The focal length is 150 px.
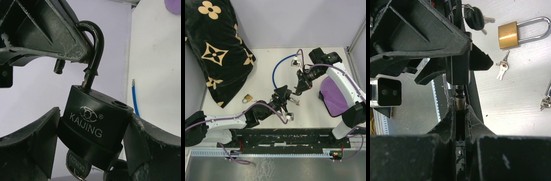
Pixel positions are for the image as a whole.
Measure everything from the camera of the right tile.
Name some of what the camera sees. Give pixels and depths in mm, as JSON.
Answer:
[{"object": "brass padlock", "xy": [508, 34], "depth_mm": 347}]

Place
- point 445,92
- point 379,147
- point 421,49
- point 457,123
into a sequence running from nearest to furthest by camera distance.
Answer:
1. point 379,147
2. point 457,123
3. point 421,49
4. point 445,92

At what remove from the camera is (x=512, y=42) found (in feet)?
1.134

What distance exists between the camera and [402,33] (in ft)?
0.453

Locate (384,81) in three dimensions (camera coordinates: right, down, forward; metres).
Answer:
(-0.111, -0.013, 0.217)

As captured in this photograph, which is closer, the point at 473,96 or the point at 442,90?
the point at 473,96

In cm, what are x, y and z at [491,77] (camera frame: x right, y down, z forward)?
(8.5, -3.6, 39.5)

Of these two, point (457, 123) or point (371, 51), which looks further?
point (371, 51)

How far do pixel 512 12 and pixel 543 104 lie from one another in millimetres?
232

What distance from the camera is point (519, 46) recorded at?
352mm

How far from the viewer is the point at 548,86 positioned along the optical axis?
30.4 centimetres

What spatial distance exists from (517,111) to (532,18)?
8.63 inches

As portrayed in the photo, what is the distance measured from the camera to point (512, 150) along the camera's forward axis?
3.2cm

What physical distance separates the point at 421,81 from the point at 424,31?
0.349ft

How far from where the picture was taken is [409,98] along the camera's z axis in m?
0.596

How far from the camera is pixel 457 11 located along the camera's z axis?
118mm

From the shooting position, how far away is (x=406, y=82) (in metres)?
0.603

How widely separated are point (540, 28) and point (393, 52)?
323mm
